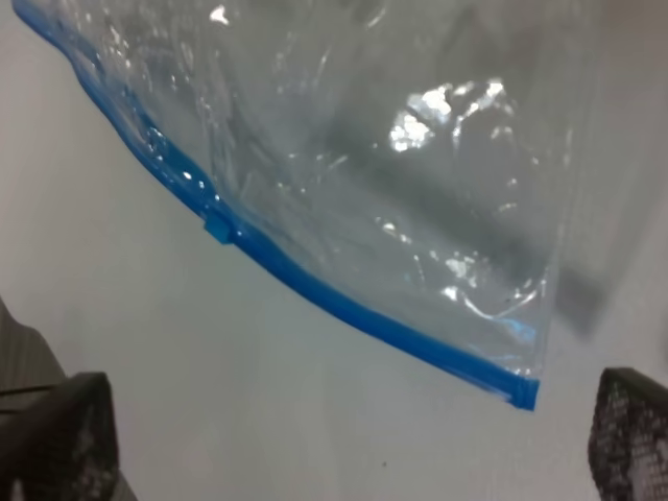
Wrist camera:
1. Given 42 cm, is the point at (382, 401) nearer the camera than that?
yes
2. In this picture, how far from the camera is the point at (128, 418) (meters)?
0.329 m
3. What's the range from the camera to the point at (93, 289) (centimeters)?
34.2 cm
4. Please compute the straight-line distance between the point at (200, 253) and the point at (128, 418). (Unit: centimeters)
10.7 cm
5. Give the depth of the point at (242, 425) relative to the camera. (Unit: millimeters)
268 mm
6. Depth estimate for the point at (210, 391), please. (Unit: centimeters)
28.2 cm
